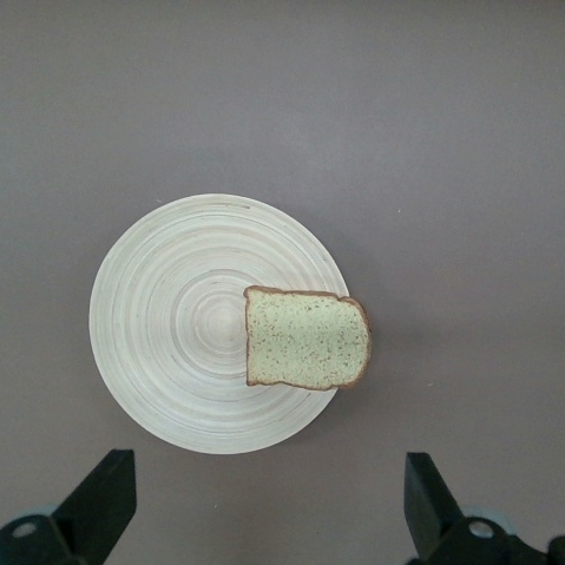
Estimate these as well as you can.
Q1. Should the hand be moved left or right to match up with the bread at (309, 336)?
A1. Right.

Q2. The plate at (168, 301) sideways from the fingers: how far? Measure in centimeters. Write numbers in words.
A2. Left by fifteen centimetres.

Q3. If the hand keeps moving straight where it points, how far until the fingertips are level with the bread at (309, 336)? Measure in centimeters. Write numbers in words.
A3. Thirty-four centimetres.

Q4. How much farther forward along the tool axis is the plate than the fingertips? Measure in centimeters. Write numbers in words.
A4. Thirty-eight centimetres.

